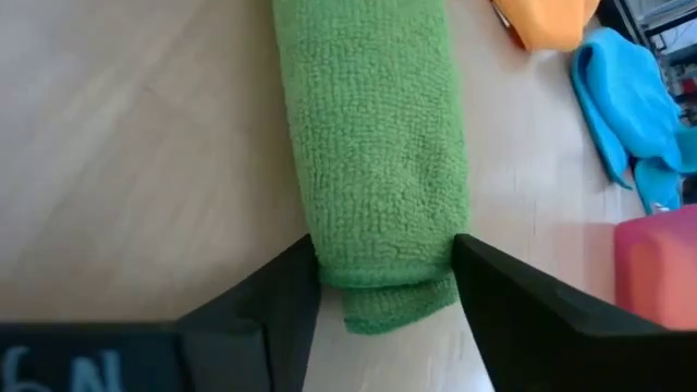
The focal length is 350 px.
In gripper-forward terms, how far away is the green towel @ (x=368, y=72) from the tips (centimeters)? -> 0.7 cm
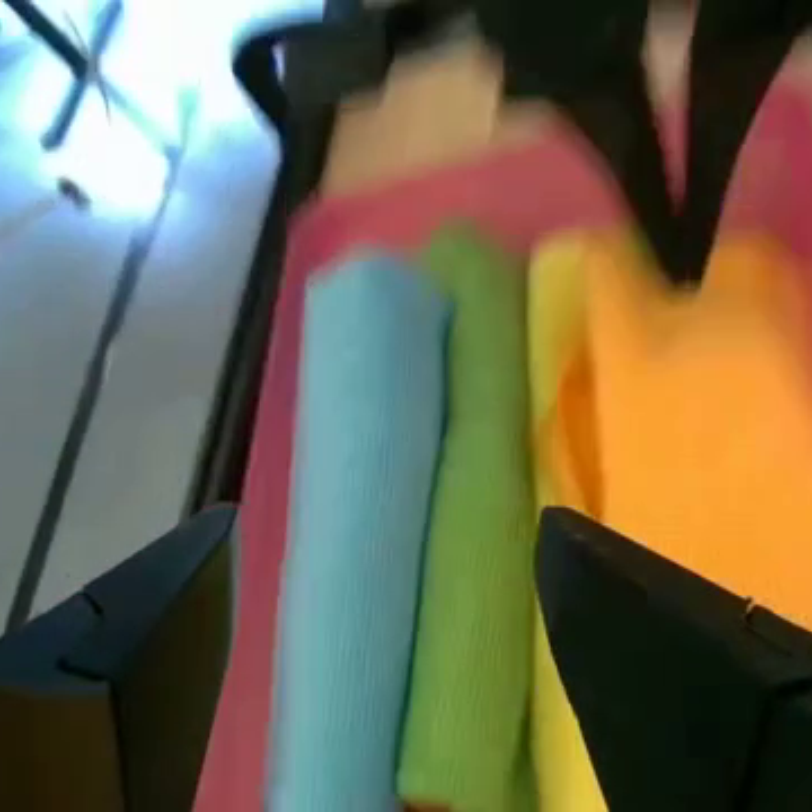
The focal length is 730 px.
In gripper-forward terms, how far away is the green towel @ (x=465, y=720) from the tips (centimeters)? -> 7.0 cm
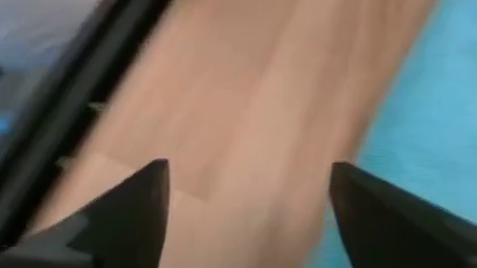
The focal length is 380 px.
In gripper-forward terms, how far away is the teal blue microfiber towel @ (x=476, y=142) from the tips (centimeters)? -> 2.9 cm
